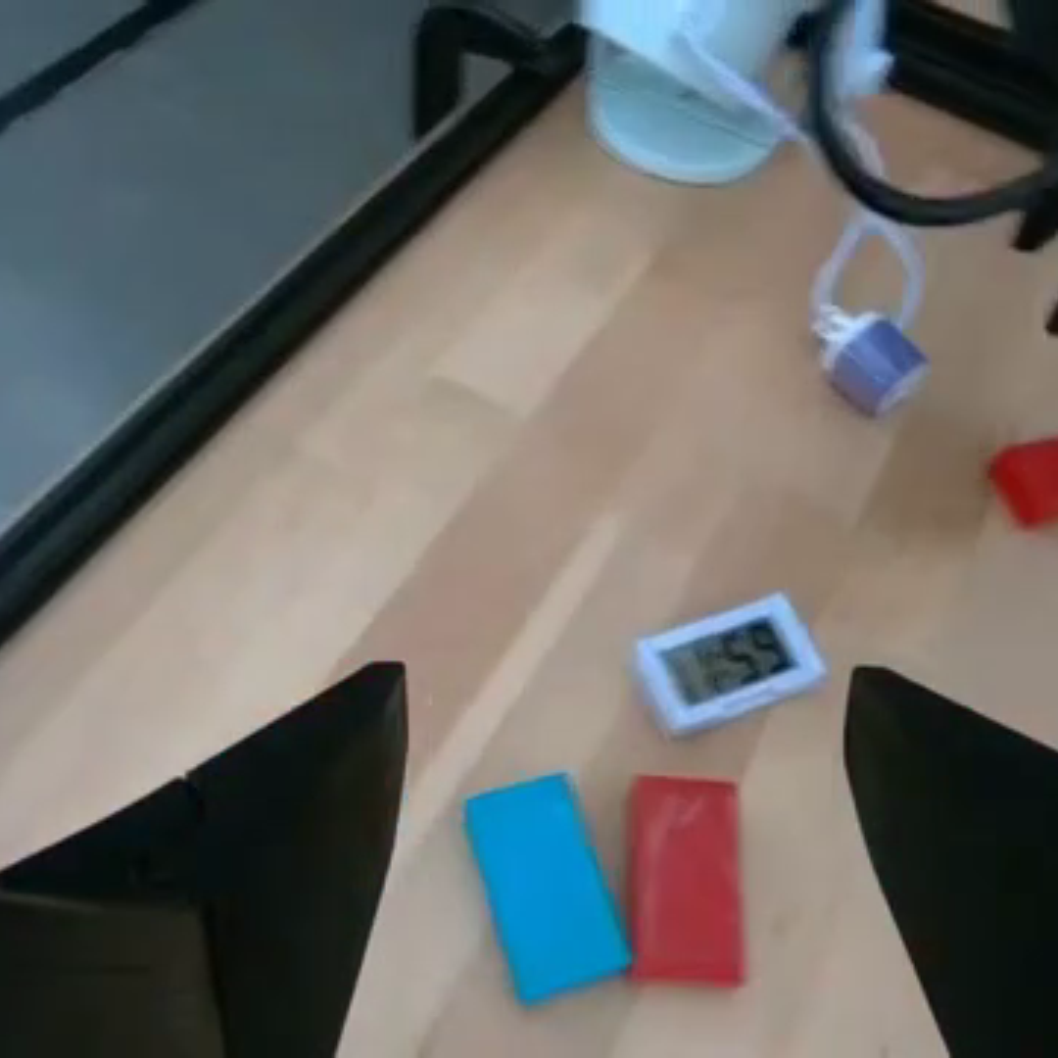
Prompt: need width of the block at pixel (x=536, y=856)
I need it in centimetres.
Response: 3.5 cm

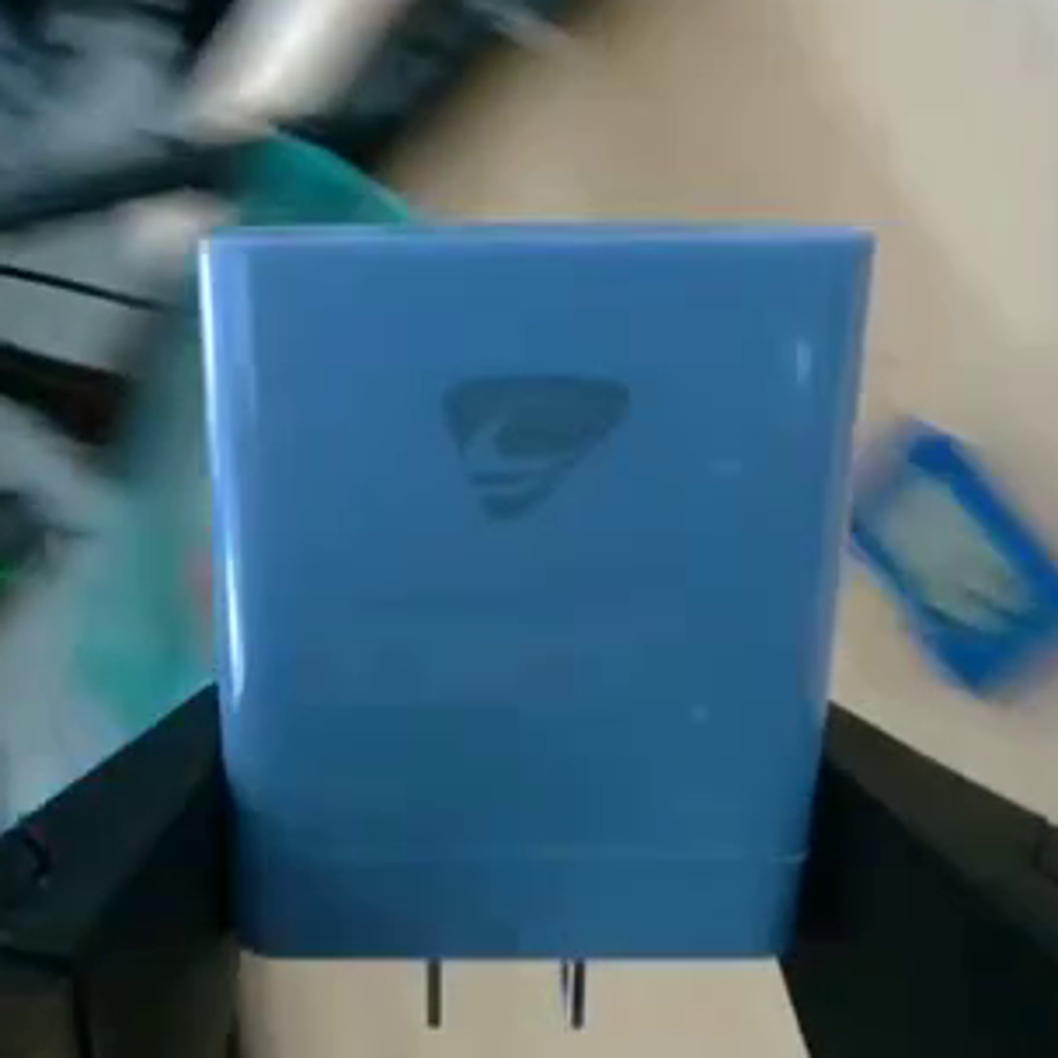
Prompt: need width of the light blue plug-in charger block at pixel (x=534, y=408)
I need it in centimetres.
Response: 4.4 cm

